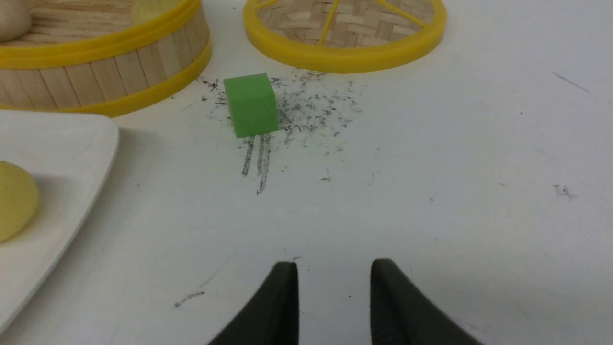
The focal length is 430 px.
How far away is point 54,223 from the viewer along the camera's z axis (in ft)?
0.895

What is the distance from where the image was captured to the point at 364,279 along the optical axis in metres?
0.249

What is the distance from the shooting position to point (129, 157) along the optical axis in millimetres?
327

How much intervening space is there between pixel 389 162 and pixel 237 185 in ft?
0.365

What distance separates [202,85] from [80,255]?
0.641 ft

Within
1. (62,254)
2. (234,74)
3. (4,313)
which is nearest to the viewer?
(4,313)

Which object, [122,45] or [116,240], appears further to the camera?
[122,45]

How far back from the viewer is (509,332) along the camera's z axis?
224 millimetres

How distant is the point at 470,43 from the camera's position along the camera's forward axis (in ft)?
1.487

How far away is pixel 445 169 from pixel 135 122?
9.84 inches

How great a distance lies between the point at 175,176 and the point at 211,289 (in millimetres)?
102

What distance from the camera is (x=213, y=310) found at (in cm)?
23.5

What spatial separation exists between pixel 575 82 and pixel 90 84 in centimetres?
41.4

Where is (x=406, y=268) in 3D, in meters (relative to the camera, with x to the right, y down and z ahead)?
(0.053, 0.051, 0.253)

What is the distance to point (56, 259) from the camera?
239 mm

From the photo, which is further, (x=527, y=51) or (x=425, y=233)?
(x=527, y=51)

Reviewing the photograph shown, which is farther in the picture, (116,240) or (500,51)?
(500,51)

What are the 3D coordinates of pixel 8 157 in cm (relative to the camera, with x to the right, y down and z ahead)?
(-22.5, -1.7, 32.0)

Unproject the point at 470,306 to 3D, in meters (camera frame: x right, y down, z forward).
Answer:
(0.083, 0.068, 0.235)

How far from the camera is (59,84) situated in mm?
331

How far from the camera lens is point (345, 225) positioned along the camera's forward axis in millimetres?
277

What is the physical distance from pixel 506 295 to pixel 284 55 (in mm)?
291

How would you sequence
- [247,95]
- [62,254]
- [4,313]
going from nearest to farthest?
1. [4,313]
2. [62,254]
3. [247,95]
